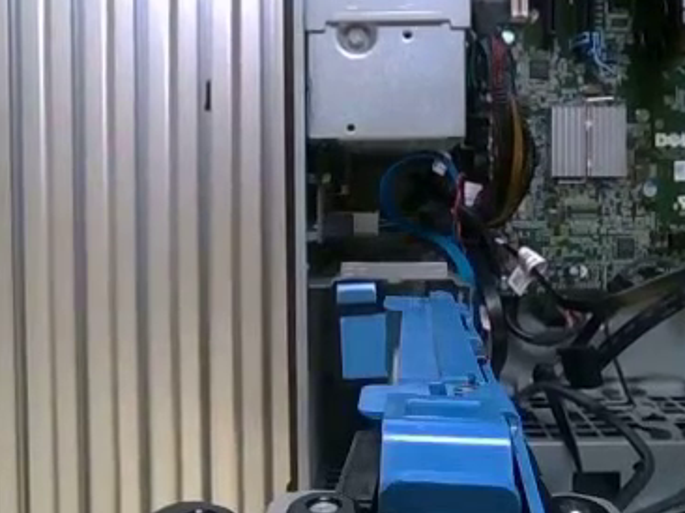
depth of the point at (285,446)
about 18.5 inches
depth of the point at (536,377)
about 16.3 inches
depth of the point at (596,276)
about 17.0 inches
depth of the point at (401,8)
about 11.3 inches
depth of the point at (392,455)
about 4.4 inches
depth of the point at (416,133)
about 11.4 inches
